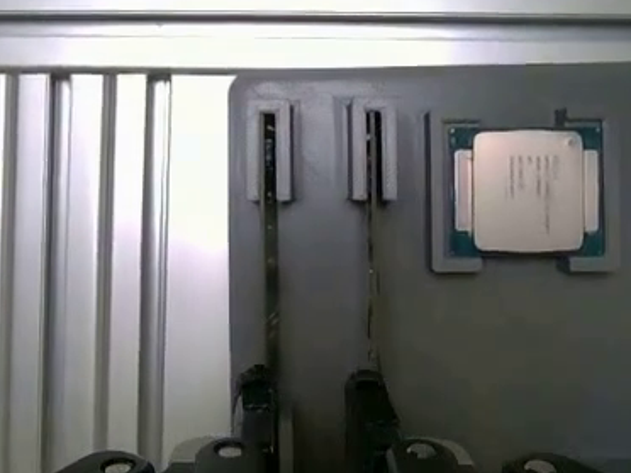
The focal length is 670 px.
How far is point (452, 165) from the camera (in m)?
0.234
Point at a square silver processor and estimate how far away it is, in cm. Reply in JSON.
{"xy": [528, 183], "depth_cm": 22.9}
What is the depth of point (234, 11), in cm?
25.8
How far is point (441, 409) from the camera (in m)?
0.241
